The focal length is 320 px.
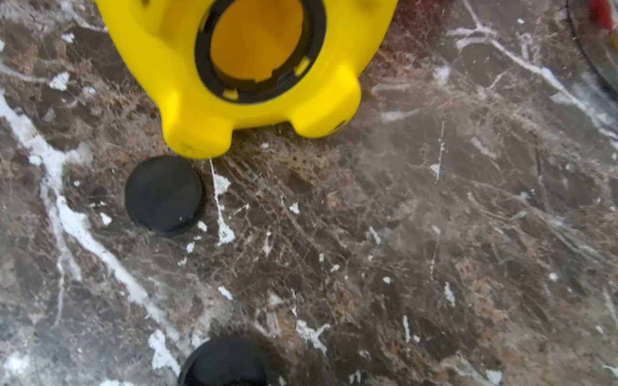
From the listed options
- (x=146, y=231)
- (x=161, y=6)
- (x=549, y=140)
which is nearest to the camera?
(x=161, y=6)

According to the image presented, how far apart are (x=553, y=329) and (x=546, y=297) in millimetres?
14

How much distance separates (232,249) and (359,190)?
2.68 inches

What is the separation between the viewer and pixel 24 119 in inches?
5.27

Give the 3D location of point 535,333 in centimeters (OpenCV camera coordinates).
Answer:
(10.2, 6.1, 15.9)

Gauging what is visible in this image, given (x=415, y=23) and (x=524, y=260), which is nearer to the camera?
(x=524, y=260)

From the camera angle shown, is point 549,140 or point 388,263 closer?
point 388,263

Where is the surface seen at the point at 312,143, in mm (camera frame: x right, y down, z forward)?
(1, -23, 167)

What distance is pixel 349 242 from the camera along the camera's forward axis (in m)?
0.152

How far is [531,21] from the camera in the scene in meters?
0.242

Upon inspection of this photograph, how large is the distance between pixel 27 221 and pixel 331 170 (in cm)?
13.9

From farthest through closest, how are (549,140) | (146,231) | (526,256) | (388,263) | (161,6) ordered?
1. (549,140)
2. (526,256)
3. (388,263)
4. (146,231)
5. (161,6)

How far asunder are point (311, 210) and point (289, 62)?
61 millimetres

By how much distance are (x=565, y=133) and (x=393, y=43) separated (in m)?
0.110

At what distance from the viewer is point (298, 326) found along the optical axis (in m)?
0.132

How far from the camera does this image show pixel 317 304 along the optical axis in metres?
0.138

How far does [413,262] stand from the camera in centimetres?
15.7

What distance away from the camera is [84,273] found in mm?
118

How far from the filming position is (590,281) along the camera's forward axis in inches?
6.99

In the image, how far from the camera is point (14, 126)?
13.2 cm

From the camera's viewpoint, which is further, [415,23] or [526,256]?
[415,23]

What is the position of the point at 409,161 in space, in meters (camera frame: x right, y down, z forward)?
(0.050, -0.014, 0.177)

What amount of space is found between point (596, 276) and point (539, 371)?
0.059 m
